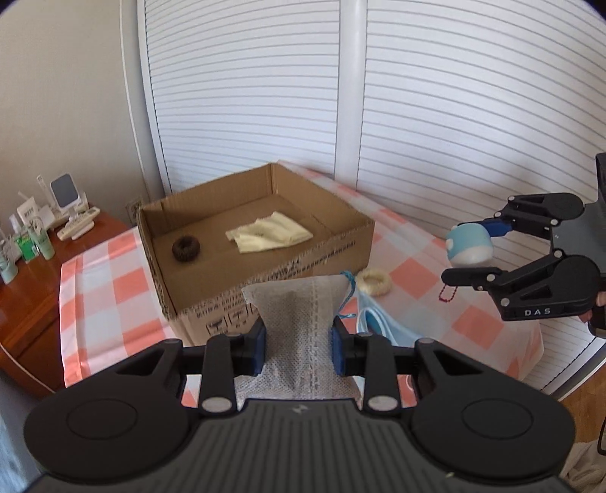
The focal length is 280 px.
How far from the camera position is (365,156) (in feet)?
1.715

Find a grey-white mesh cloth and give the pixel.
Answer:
(303, 315)

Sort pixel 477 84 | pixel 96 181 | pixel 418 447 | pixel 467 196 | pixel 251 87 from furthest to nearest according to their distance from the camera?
pixel 96 181, pixel 251 87, pixel 467 196, pixel 477 84, pixel 418 447

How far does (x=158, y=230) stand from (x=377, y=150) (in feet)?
1.376

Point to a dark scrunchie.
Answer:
[186,247]

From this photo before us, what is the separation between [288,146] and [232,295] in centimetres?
49.3

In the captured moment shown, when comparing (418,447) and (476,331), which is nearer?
(418,447)

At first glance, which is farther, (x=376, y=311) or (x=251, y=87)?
(x=251, y=87)

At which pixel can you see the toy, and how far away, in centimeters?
(468, 243), 21.1 centimeters

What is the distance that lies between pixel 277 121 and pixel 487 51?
482 millimetres

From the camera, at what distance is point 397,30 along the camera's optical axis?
0.341 metres

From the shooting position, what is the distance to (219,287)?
1.096ft

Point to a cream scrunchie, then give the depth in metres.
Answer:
[375,283], 0.352 metres

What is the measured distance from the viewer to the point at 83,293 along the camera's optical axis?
0.336 m

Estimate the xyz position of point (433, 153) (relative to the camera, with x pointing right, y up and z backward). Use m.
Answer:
(0.239, 0.183, -0.446)

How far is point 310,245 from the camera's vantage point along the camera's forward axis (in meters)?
0.394

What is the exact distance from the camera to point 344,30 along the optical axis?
38.0cm

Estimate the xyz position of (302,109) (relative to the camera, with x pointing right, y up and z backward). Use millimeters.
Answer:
(4, 319, -565)

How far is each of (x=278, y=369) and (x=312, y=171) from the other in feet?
1.788

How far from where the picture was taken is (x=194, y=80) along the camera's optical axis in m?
0.652

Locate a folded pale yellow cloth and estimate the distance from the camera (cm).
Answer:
(269, 237), 39.7 cm

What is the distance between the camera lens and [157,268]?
315 mm

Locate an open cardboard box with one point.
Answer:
(303,262)
